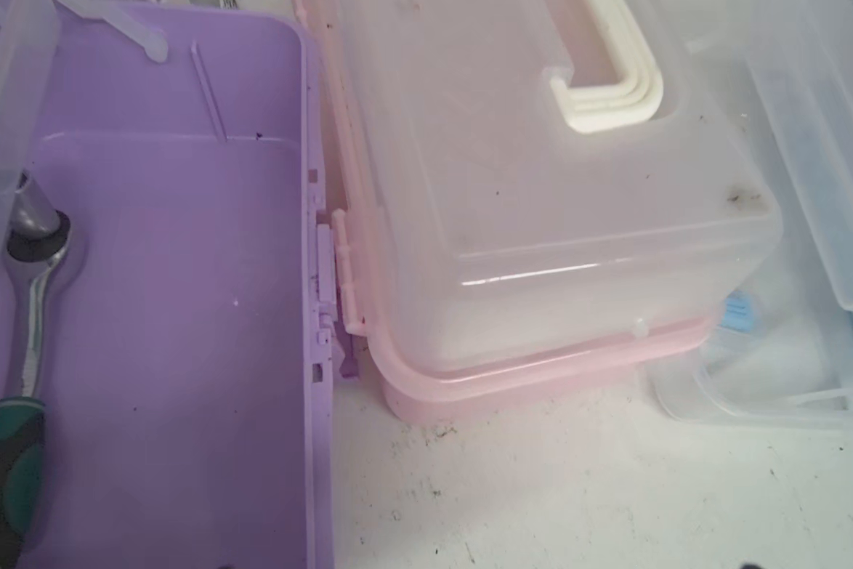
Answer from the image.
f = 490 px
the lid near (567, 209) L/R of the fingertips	Right.
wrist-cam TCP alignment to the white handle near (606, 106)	Right 0.060 m, up 0.062 m.
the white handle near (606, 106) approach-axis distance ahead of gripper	0.138 m.
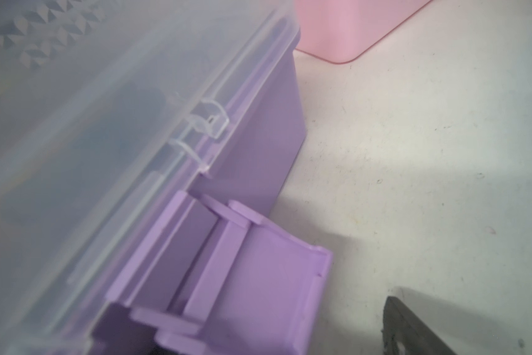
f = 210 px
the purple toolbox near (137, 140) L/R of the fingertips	Left.
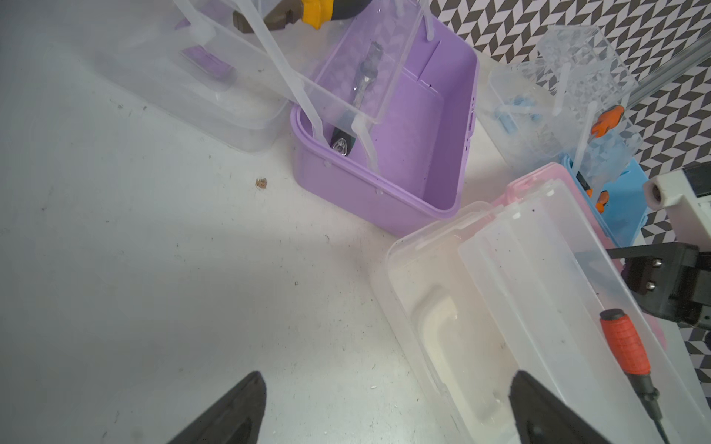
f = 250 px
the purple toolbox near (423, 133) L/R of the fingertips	Right.
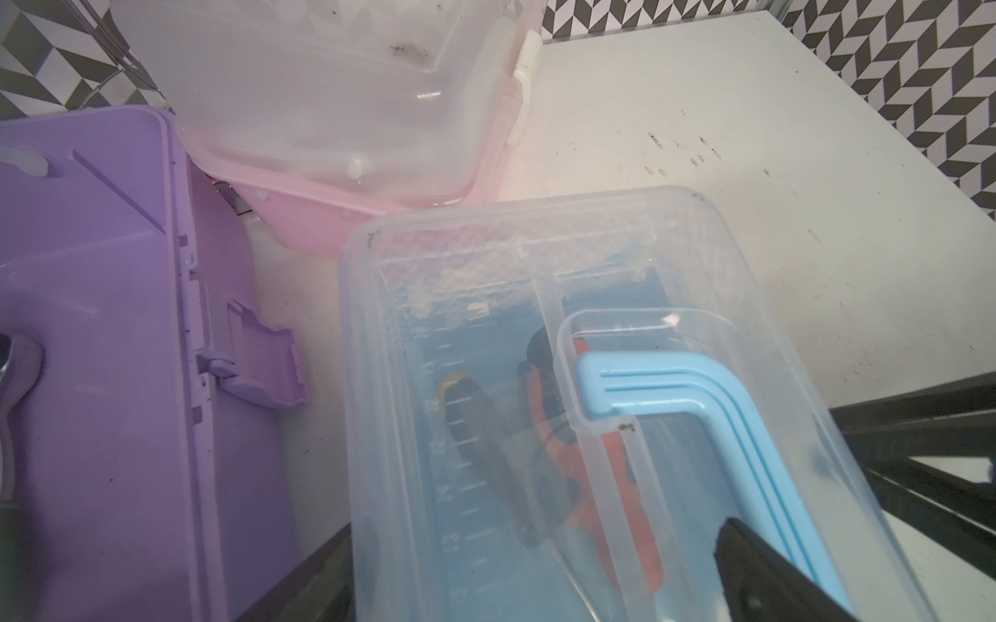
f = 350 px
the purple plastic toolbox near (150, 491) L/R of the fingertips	Left.
